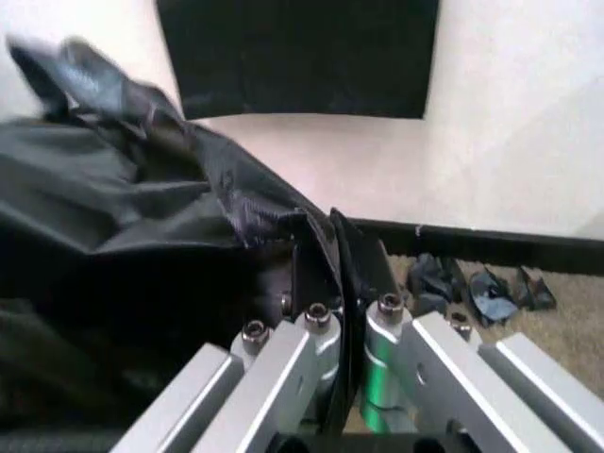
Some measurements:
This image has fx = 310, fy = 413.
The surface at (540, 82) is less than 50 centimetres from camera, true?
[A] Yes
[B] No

[A]

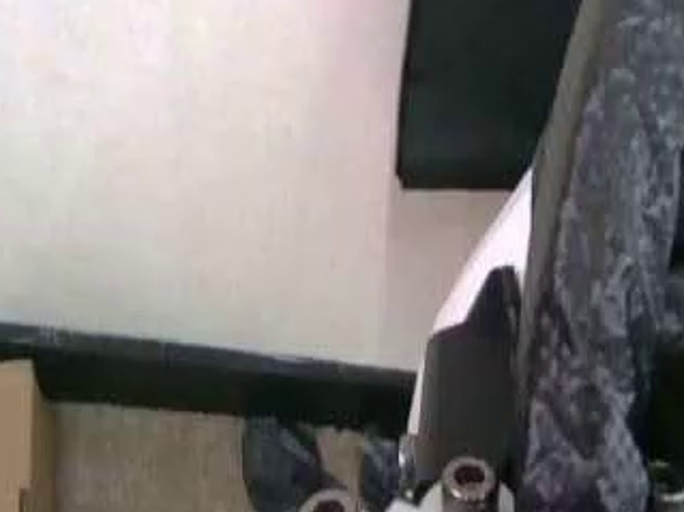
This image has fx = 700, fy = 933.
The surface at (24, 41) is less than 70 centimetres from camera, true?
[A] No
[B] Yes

[B]

